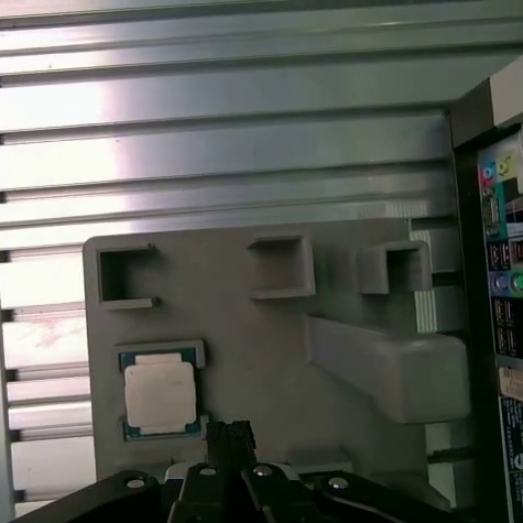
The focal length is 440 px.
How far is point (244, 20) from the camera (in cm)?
29.9
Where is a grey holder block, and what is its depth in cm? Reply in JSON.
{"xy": [413, 374], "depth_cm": 14.8}
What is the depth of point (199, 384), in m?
0.284
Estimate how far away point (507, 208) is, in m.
0.259
